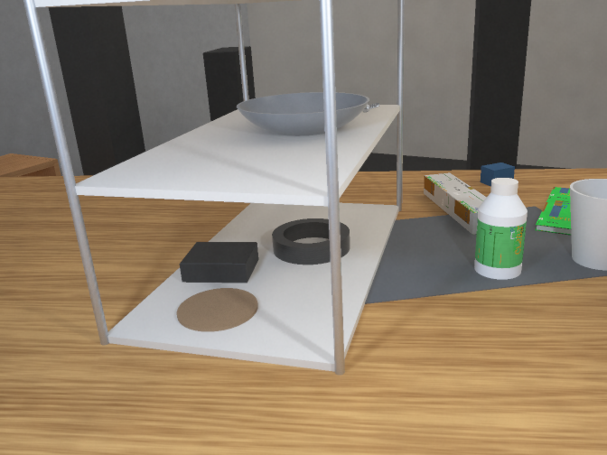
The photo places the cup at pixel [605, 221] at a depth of 64.0 cm.
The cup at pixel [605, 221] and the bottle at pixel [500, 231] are 12.4 cm apart.
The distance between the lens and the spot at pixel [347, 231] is 75.0 cm.
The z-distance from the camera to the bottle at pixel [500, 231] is 64.1 cm.
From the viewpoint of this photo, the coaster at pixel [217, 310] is 61.2 cm away.
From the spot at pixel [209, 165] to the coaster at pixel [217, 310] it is 16.2 cm.
